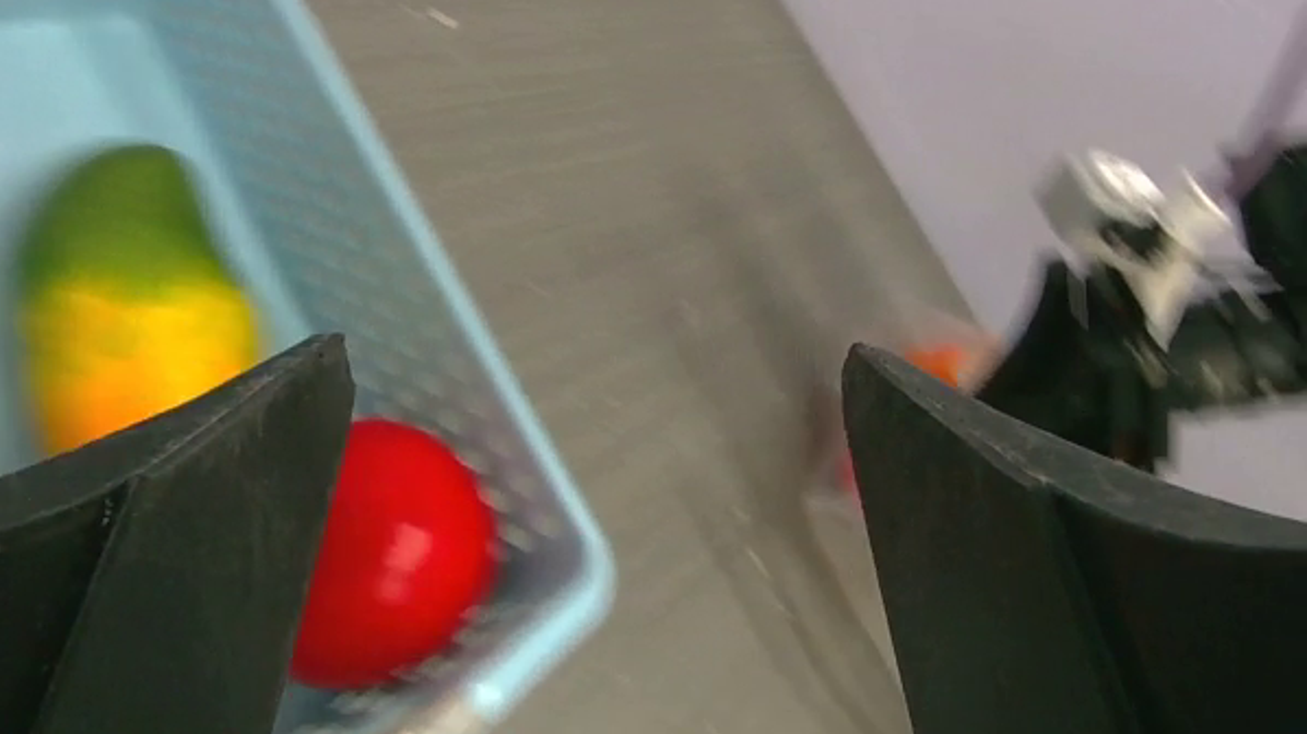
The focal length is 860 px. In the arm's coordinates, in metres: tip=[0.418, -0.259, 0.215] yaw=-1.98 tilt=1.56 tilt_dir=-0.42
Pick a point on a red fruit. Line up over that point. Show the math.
Red fruit: pixel (405, 562)
Spot straight below the gripper: (243, 613)
Gap right in the image ≈ 0.022 m
Gap up in the image ≈ 0.001 m
Image right, in the arm's axes = (cos(yaw), sin(yaw)) = (cos(-1.98), sin(-1.98)) = (-0.398, -0.917)
Image up, in the arm's axes = (-sin(yaw), cos(yaw)) = (0.917, -0.398)
Move = gap right × image right + gap up × image up = 0.022 × (-0.398, -0.917) + 0.001 × (0.917, -0.398) = (-0.008, -0.021) m
Goal = tip + move = (0.418, -0.259) + (-0.008, -0.021) = (0.410, -0.280) m
Distance to move = √((-0.008)² + (-0.021)²) = 0.022 m
Lined up before moving (within 0.02 m)? 0.022 ≥ 0.02, so no
